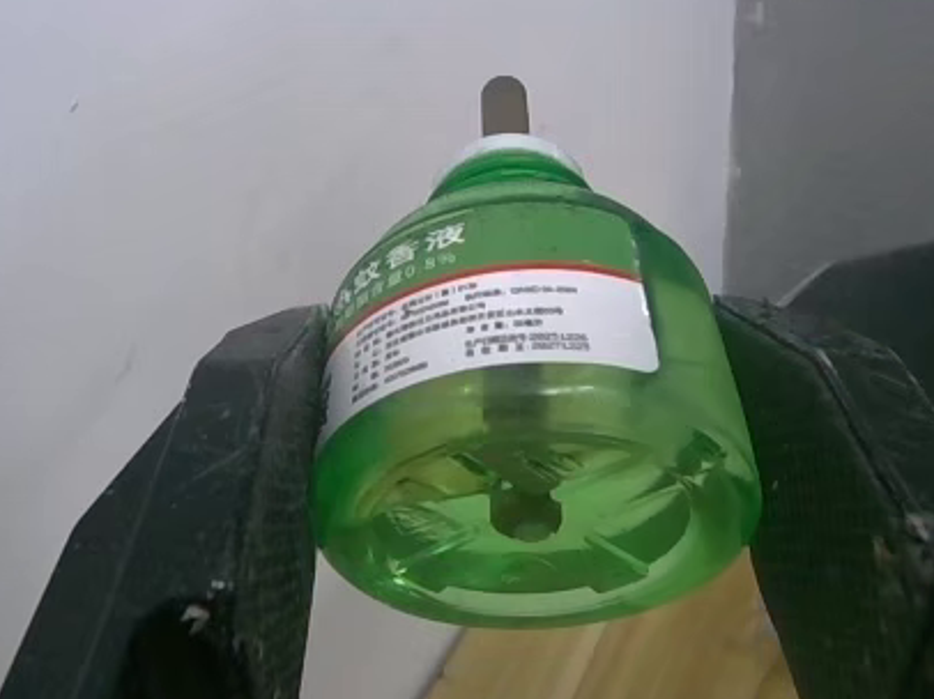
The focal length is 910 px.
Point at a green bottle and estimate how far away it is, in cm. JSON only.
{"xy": [534, 461], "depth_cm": 7.5}
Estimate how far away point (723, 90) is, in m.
0.681
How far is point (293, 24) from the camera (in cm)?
25.1
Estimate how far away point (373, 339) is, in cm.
8.3
